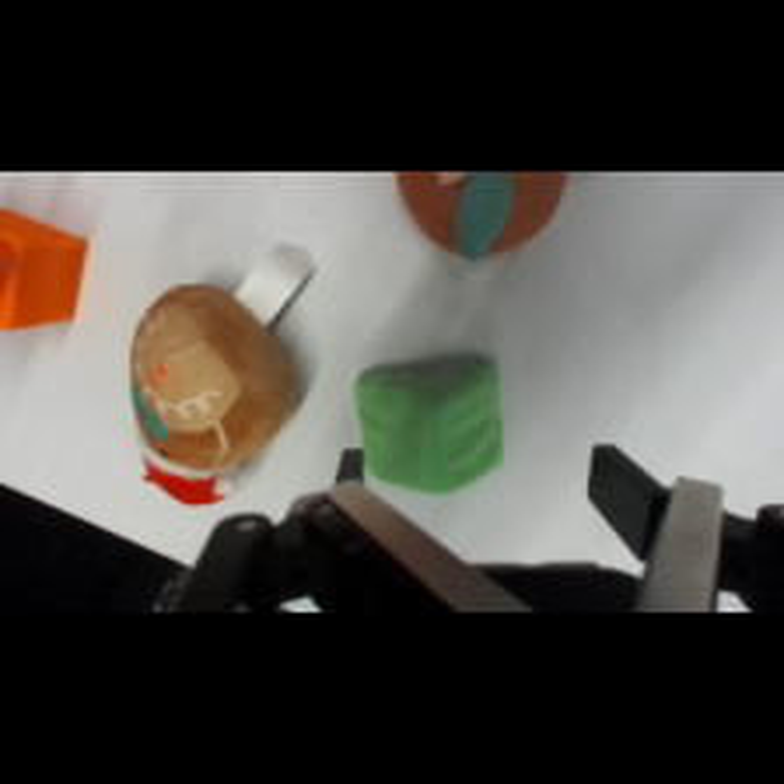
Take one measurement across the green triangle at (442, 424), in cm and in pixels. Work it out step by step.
Actual size ≈ 9.2 cm
Endpoints: (361, 436), (499, 416)
Apparent size = √((499 - 361)² + (436 - 416)²) = 139 px
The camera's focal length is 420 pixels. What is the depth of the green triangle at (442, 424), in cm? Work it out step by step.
Depth = focal length × actual size / apparent size = 420 × 9.2 / 139 = 27.8 cm
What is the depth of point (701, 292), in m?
0.277
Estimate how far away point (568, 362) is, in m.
0.291
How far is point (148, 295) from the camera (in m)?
0.280
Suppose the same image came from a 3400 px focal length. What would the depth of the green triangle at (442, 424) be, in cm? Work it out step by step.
Depth = focal length × actual size / apparent size = 3400 × 9.2 / 139 = 225.0 cm
